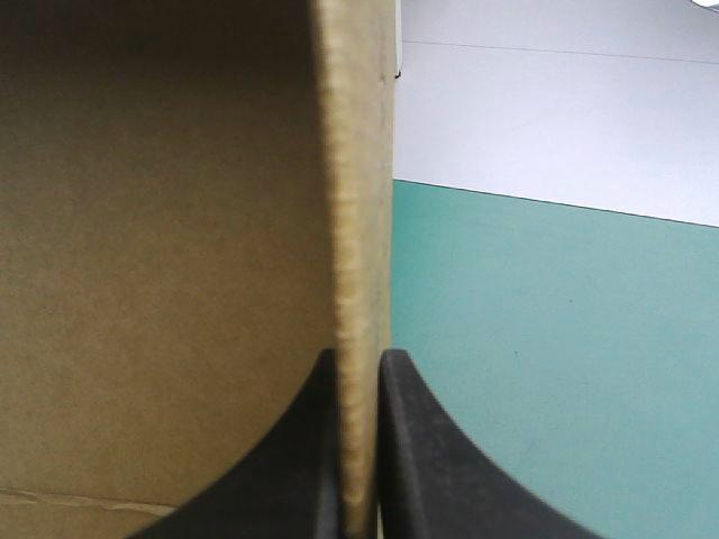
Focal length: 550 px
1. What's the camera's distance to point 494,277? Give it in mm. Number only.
606
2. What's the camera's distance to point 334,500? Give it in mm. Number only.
70
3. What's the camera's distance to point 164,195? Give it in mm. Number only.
202
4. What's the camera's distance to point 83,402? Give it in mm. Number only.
216
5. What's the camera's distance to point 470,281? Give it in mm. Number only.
608
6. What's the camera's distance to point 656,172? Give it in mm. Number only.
655
